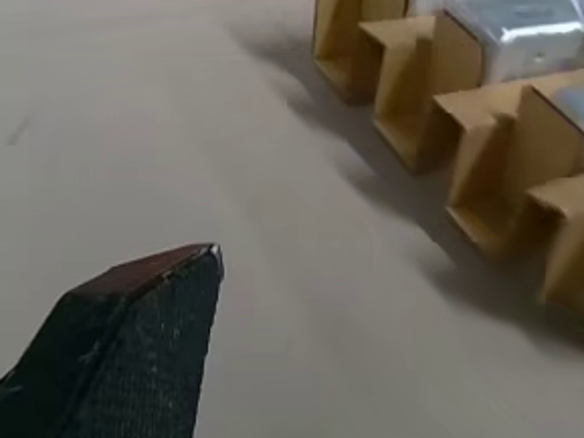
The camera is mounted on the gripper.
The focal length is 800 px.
distance from camera to the surface at x=174, y=146	25.1 centimeters
camera depth of the surface at x=492, y=216	23.9 centimeters
the surface at x=427, y=384 camera depth	19.1 centimeters
